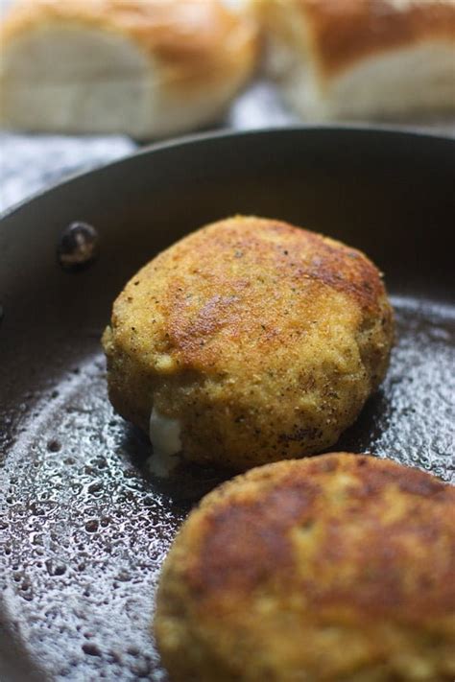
further back: the golden fried patty at <248, 343> or pixel <57, 168>	pixel <57, 168>
proximity winner the rivet on pan interior at <78, 246> vs the white melted cheese	the white melted cheese
depth at pixel <131, 299>	366 mm
depth to pixel <235, 54>	542 mm
Euclidean distance the white melted cheese at <163, 443> to pixel <131, 299>	45 mm
camera-to-pixel <227, 540> distance	294 mm
line length pixel <235, 54> to the rivet on pan interior at <78, 246>	167 mm
